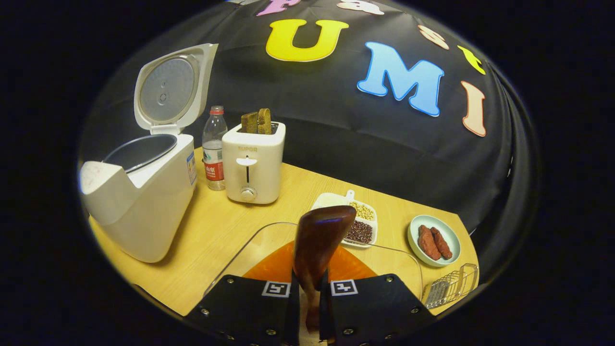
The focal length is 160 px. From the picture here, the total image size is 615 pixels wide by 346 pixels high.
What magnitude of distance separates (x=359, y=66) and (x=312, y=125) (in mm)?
317

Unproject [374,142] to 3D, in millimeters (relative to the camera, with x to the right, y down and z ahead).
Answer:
(231, -138, 508)

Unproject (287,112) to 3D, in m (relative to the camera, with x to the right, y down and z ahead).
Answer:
(-0.077, -0.259, 0.510)

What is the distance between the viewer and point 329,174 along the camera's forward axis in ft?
1.96

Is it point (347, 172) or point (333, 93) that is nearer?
point (333, 93)

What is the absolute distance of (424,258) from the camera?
216mm

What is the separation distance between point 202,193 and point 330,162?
17.28 inches

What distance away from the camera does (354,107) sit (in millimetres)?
468

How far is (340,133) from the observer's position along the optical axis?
0.52 m

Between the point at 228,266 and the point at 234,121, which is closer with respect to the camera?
the point at 228,266

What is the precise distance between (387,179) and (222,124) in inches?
22.69

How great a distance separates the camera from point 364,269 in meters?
0.08

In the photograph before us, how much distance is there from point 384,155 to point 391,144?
0.05 meters

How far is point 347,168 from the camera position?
57.1 cm

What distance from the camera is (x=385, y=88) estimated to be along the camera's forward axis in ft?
1.35

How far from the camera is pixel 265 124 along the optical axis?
0.29 metres

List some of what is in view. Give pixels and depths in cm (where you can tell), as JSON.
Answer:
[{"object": "white toaster", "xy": [252, 161], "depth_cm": 24.7}, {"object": "pale green plate", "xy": [451, 235]}, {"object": "transparent container", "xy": [250, 250]}, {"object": "wire rack", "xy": [449, 287]}, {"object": "water bottle", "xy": [214, 146]}]

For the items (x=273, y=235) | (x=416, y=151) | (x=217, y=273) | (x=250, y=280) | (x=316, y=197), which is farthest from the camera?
(x=416, y=151)
